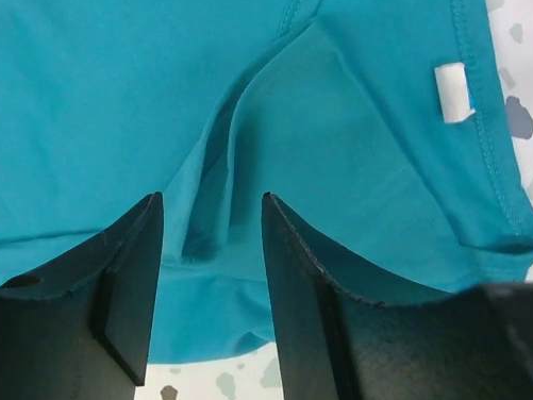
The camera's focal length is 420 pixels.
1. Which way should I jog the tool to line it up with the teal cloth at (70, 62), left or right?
The lateral correction needed for the teal cloth at (70, 62) is to the left.
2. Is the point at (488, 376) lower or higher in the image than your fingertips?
In the image, the point at (488, 376) appears lower than the fingertips.
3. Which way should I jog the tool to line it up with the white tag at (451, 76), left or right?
The lateral correction needed for the white tag at (451, 76) is to the right.
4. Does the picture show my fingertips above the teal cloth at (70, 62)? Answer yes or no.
No.
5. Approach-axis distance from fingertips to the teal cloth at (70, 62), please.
Along the tool axis, the teal cloth at (70, 62) sits beyond the tool tip by 10.4 cm.
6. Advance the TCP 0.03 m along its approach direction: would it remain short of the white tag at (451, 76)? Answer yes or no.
yes
